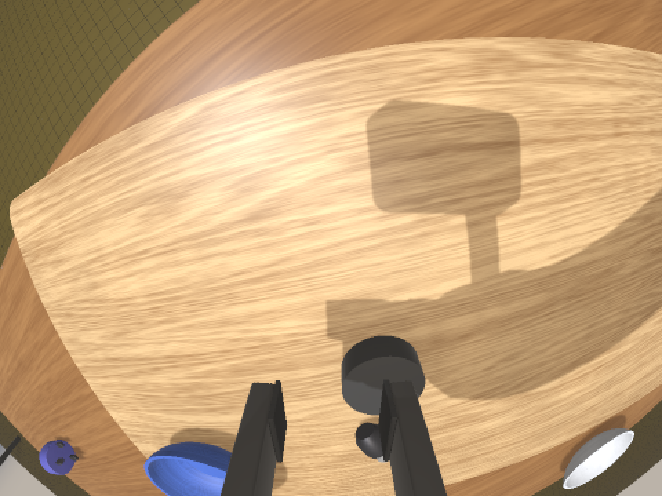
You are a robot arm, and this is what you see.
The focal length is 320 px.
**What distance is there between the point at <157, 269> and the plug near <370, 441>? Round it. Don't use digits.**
six inches

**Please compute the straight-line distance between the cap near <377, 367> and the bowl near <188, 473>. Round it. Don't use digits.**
eight inches

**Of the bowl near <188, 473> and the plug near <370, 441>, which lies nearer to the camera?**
the plug

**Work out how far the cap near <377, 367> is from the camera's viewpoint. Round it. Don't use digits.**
six inches

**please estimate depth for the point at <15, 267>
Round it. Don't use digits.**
six inches

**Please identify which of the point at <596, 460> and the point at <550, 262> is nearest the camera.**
the point at <550, 262>

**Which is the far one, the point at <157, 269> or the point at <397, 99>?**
the point at <157, 269>

